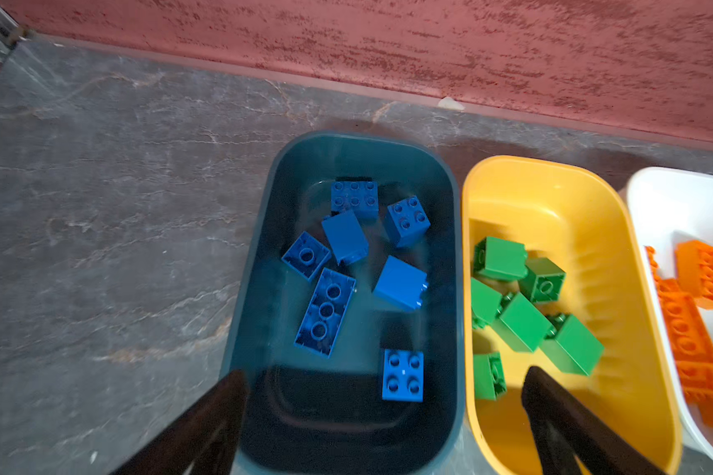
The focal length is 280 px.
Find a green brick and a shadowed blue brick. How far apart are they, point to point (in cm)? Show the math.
Green brick: pixel (499, 256), depth ≈ 26.8 cm
Shadowed blue brick: pixel (317, 334), depth ≈ 23.9 cm
Gap across the image ≈ 17.8 cm
Depth gap = 26.8 − 23.9 = 2.9 cm
Distance = √(gap across the image² + depth gap²) = √(17.8² + 2.9²) = 18.0 cm
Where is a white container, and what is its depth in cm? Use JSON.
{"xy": [684, 206], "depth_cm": 32.6}
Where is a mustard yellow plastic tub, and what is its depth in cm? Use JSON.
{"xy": [543, 204], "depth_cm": 31.8}
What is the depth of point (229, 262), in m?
0.270
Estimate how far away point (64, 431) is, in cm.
21.3
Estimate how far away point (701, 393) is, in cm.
26.1
